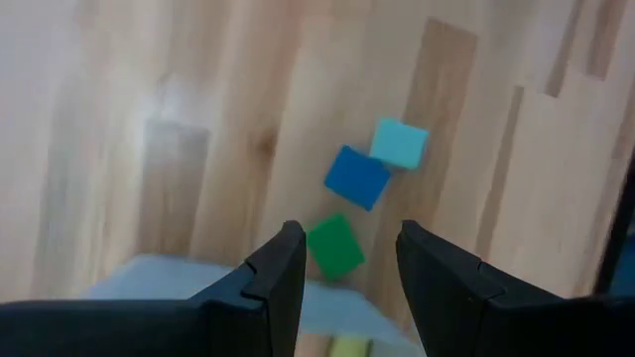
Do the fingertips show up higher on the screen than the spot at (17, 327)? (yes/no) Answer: Yes.
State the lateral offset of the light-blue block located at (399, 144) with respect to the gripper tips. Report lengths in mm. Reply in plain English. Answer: The sideways correction needed to align the end effector with the light-blue block located at (399, 144) is 44 mm right.
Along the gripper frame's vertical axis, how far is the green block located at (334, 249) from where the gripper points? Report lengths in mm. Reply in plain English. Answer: The up/down move of the end effector in its own frame that lines it up with the green block located at (334, 249) is 62 mm down.
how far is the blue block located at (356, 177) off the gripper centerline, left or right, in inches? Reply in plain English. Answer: The TCP must translate sideways to align with the blue block located at (356, 177), by 0.5 in right.
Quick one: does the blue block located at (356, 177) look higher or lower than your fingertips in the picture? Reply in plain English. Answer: In the picture, the blue block located at (356, 177) appears higher than the fingertips.
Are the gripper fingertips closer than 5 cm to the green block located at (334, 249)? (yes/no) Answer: No.
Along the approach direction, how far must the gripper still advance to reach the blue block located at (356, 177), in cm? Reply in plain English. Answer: The remaining forward travel before the fingers are even with the blue block located at (356, 177) is 10.8 cm.
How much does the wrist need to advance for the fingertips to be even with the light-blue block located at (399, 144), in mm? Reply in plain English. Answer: In the pointing direction, the distance still to close between the jaws and the light-blue block located at (399, 144) is 121 mm.
